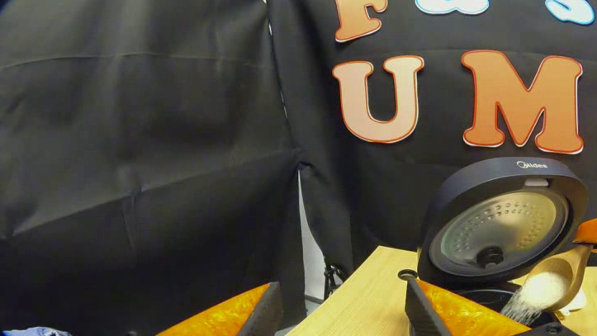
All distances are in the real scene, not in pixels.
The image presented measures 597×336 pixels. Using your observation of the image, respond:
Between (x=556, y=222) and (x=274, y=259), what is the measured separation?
3.113ft

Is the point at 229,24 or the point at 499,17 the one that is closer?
the point at 499,17

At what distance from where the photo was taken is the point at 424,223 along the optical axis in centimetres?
29.1

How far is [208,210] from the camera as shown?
0.719 m

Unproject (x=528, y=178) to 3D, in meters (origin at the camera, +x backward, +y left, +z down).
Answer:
(-0.191, -0.229, 0.011)

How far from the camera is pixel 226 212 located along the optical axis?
2.557ft

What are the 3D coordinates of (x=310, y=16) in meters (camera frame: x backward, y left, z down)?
(-0.934, -0.024, -0.715)

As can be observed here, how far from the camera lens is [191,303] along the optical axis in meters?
0.641

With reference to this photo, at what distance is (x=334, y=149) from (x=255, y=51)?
54.6cm

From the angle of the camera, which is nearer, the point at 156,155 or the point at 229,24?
the point at 156,155

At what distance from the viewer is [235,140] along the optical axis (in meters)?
0.831

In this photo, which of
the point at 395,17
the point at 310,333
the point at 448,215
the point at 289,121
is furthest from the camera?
the point at 289,121

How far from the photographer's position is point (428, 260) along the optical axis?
312 millimetres

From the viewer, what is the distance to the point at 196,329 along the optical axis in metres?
0.087

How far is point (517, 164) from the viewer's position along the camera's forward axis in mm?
203

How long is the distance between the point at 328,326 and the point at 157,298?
1.477 ft

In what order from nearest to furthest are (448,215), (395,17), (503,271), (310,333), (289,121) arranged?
(448,215) → (503,271) → (310,333) → (395,17) → (289,121)

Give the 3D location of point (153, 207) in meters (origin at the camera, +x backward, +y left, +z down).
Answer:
(-0.568, 0.358, 0.105)

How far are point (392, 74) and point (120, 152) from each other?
0.812 m

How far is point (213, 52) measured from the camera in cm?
74.6

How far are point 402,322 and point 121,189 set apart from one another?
27.59 inches

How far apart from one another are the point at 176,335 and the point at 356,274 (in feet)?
2.212

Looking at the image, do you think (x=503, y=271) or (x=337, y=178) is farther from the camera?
(x=337, y=178)
